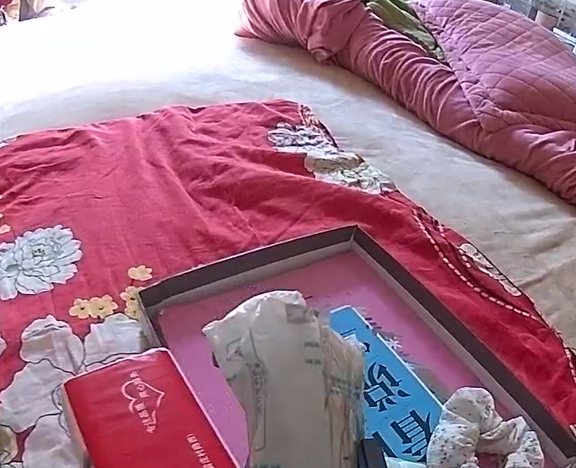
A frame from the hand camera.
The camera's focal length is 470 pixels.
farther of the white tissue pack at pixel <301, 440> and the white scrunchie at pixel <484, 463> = white scrunchie
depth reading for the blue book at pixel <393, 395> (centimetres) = 33
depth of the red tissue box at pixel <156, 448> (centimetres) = 20
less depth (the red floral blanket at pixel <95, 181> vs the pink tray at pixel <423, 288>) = pink tray
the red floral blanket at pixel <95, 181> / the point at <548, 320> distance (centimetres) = 54
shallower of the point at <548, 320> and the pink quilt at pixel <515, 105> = point at <548, 320>
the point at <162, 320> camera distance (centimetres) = 36
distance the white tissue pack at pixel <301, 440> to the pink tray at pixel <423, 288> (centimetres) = 34
